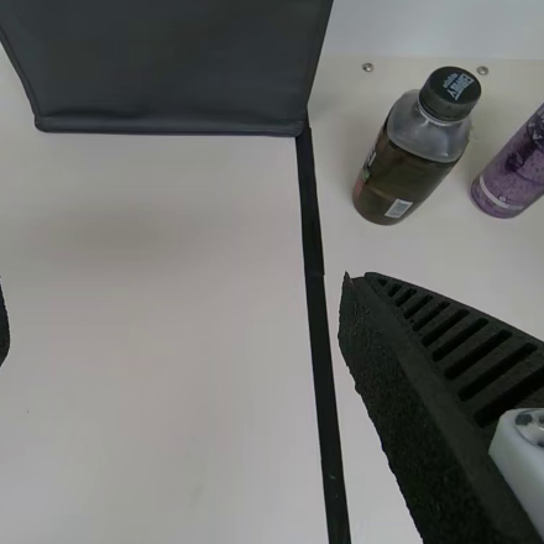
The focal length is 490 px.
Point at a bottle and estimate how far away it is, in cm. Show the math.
Position in the image: (423, 139)
Opposite edges: (382, 127), (455, 164)
Span in pixels = √((455 − 382)² + (164 − 127)²) = 82 px
Actual span ≈ 6.5 cm
Distance from the camera = focal length × actual span ÷ span in pixels = 490 × 6.5 ÷ 82 = 38.8 cm
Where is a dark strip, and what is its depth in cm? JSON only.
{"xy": [338, 523], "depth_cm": 38.1}
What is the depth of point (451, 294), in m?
0.468
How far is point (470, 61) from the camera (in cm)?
60.5
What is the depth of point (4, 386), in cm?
42.2
